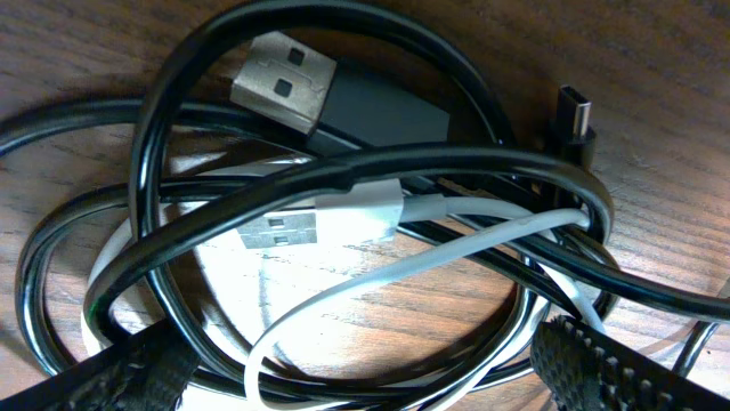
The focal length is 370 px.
Input: Which direction, left or right from the camera's perspective, does the small black plug at [576, 120] travel if someone pushes it directly away from the black USB plug at [308, 93]?
Output: Right
Input: A speaker who always confuses left and right asks for 'the right one' of the small black plug at [576, 120] and the black USB plug at [308, 93] in this picture. Which do they actually want, the black USB plug at [308, 93] or the small black plug at [576, 120]?
Output: The black USB plug
